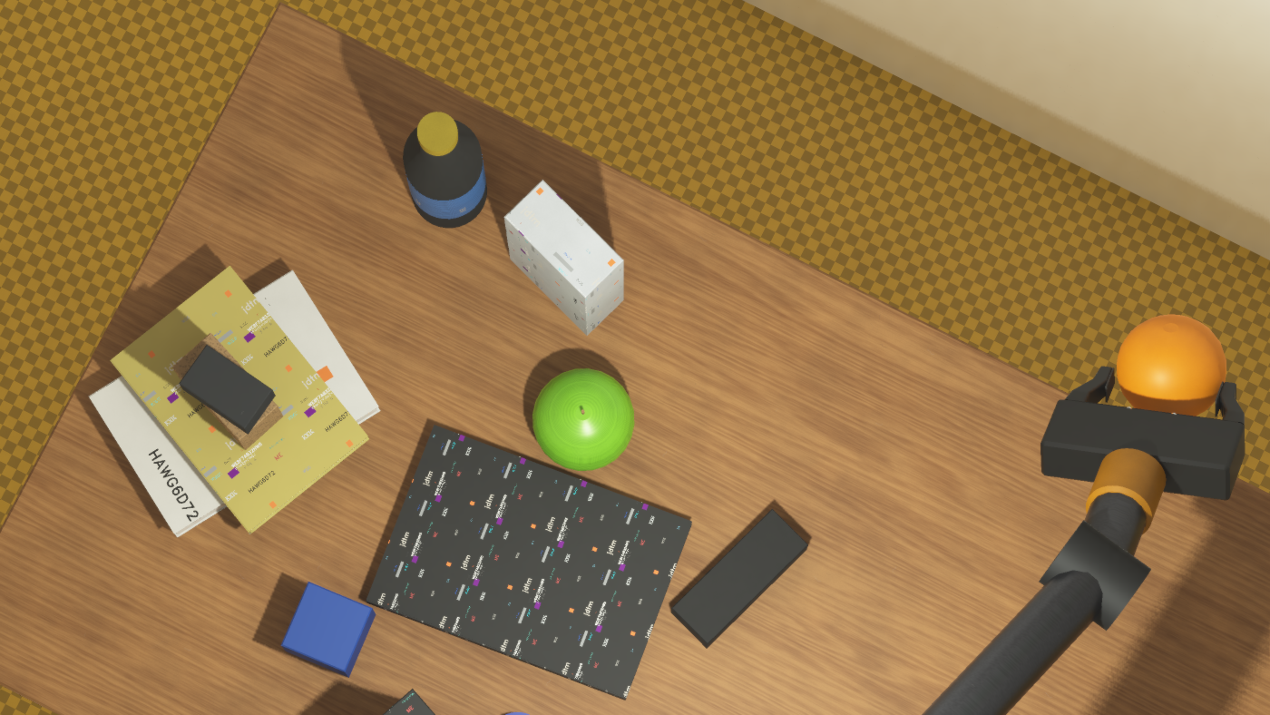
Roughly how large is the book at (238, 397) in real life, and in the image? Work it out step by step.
True size ≈ 17.4 cm
Endpoints: (170, 313), (309, 486)
Size in pixels = √((309 − 170)² + (486 − 313)²) = 222 px
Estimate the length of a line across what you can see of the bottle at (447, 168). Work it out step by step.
True size ≈ 5.8 cm
Endpoints: (406, 176), (482, 163)
Size in pixels = √((482 − 406)² + (176 − 163)²) = 77 px
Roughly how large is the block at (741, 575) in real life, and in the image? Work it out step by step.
True size ≈ 11.2 cm
Endpoints: (687, 629), (790, 528)
Size in pixels = √((790 − 687)² + (629 − 528)²) = 144 px
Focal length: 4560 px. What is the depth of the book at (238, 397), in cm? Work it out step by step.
Distance from the camera = focal length × true size / size in pixels = 4560 × 17.4 / 222 = 357.4 cm
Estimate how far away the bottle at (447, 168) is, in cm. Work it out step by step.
Distance from the camera = focal length × true size / size in pixels = 4560 × 5.8 / 77 = 343.5 cm
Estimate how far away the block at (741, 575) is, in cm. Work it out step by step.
Distance from the camera = focal length × true size / size in pixels = 4560 × 11.2 / 144 = 354.7 cm
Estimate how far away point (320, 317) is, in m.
3.562
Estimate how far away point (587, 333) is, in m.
3.574
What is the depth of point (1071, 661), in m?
3.546
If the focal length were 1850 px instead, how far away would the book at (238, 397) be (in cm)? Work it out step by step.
Distance from the camera = focal length × true size / size in pixels = 1850 × 17.4 / 222 = 145.0 cm
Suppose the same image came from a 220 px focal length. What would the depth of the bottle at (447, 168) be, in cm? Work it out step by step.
Distance from the camera = focal length × true size / size in pixels = 220 × 5.8 / 77 = 16.6 cm
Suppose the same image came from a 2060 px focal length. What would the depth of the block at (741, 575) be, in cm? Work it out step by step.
Distance from the camera = focal length × true size / size in pixels = 2060 × 11.2 / 144 = 160.2 cm
